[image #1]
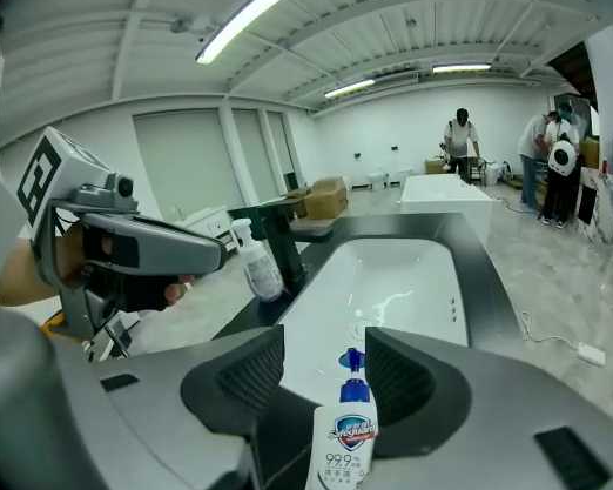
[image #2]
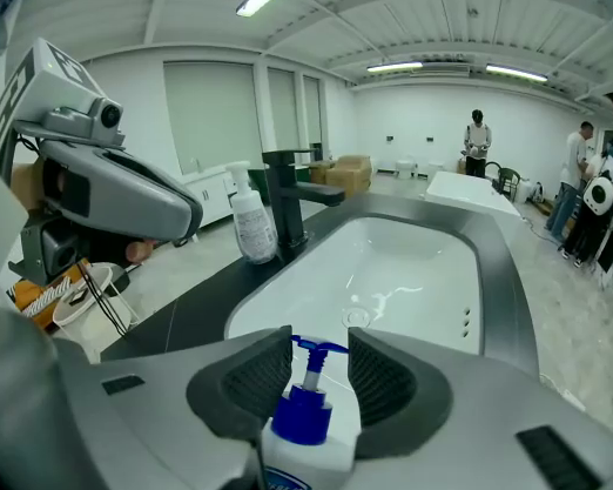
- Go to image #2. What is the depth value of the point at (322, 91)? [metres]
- about 3.4 meters
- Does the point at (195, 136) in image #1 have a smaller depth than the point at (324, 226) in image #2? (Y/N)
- N
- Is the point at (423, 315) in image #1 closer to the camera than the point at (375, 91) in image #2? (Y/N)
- Y
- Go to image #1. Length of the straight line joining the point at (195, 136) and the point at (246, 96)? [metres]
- about 1.3 meters
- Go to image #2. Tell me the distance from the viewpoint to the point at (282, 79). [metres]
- about 2.8 meters
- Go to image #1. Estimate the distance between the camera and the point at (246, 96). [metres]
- about 2.8 meters
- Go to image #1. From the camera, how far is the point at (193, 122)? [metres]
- about 2.4 meters
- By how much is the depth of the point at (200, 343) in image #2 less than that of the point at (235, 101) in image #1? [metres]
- 2.7 meters
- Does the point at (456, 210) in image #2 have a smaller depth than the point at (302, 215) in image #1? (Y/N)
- Y
